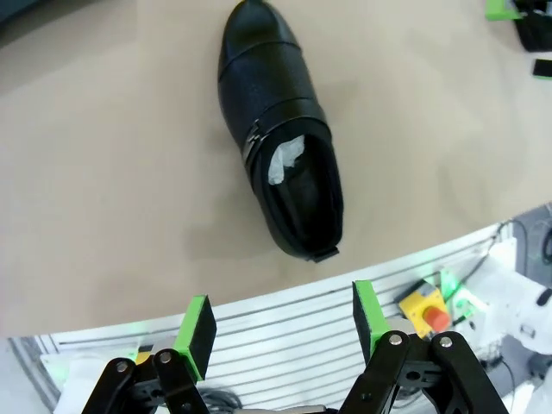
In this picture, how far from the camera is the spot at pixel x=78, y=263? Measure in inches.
Estimated at 12.6 in.
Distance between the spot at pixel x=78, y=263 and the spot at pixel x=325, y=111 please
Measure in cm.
That's roughly 34.3 cm.
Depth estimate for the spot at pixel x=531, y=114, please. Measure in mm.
The spot at pixel x=531, y=114 sits about 395 mm away.
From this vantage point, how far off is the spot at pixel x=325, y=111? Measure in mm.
Close to 340 mm.
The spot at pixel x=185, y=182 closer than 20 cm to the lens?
No
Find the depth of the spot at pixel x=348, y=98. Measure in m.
It's roughly 0.341 m from the lens.
